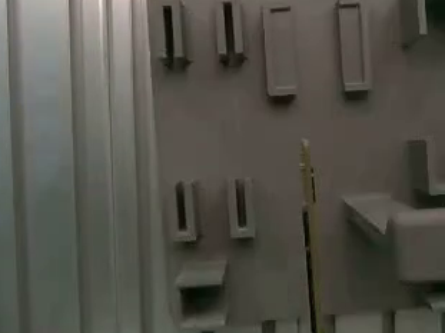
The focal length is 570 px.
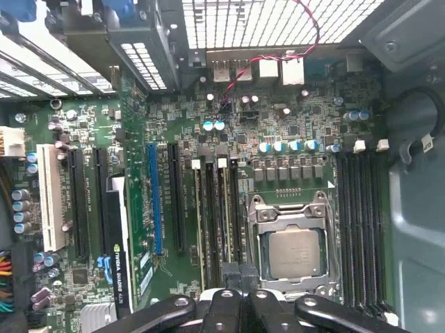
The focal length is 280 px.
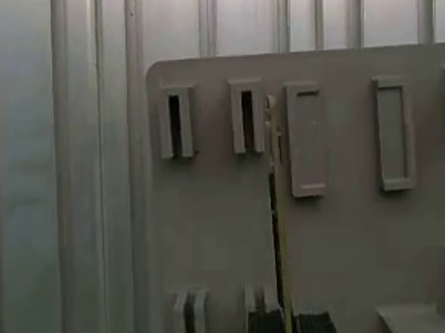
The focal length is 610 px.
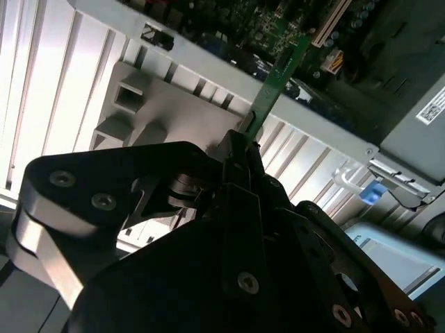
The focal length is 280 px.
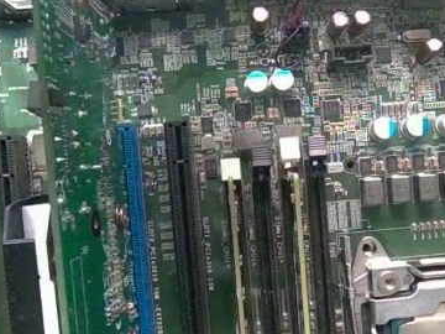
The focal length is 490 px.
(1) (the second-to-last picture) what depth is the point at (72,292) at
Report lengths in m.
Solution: About 0.065 meters.
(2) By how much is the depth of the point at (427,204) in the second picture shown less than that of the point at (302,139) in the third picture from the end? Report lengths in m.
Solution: 0.105 meters.
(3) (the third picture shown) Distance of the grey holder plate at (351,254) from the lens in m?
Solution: About 0.328 meters.
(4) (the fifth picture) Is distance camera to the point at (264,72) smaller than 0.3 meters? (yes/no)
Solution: Yes.
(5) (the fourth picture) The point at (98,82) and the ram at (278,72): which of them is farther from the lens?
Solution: The point at (98,82).
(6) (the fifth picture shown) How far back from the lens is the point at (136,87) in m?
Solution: About 0.190 meters.
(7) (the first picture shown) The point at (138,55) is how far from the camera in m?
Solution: About 0.371 meters.
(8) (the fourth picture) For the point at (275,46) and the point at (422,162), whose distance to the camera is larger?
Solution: The point at (275,46).
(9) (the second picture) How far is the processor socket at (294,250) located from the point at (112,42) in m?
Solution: About 0.202 meters.
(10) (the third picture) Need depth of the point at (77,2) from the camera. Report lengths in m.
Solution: About 0.323 meters.
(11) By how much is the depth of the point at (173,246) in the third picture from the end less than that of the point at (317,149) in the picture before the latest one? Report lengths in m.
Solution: 0.056 meters.
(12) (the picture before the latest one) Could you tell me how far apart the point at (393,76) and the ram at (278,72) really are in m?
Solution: About 0.133 meters.
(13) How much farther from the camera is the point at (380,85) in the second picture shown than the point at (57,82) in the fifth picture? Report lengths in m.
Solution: 0.118 meters.
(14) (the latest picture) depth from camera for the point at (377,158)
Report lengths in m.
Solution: About 0.183 meters.
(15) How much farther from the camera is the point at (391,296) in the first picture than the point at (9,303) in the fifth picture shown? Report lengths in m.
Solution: 0.241 meters.
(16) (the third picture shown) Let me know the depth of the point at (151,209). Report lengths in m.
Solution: About 0.334 meters.
